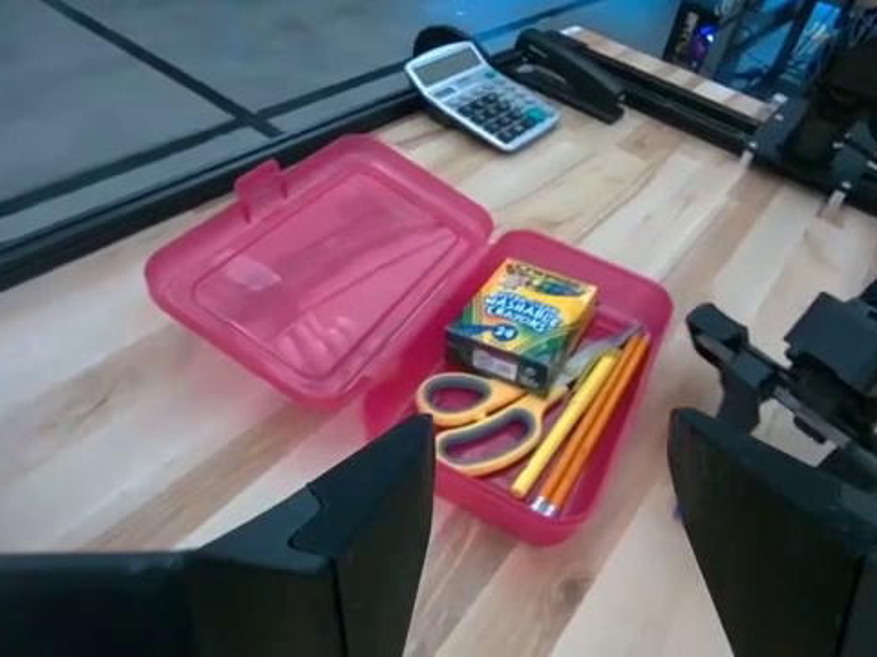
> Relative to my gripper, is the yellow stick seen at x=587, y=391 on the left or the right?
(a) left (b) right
b
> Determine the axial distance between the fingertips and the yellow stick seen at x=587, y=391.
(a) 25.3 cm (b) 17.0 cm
a
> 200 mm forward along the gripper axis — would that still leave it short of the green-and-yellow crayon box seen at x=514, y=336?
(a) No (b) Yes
b
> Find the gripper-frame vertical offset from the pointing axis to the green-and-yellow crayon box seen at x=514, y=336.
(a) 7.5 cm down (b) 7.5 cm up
a
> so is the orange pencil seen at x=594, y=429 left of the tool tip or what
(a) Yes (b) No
b
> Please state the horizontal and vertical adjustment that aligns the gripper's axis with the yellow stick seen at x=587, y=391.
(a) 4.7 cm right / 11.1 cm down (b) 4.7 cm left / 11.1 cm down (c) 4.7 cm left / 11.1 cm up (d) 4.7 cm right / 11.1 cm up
a
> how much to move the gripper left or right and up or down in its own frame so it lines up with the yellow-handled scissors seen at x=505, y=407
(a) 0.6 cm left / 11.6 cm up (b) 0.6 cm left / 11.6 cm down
b
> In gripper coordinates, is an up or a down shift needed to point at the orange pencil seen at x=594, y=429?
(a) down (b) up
a
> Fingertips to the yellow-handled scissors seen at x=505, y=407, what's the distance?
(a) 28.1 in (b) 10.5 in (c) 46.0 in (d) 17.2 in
b
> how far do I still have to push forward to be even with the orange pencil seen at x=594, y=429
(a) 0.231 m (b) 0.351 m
a
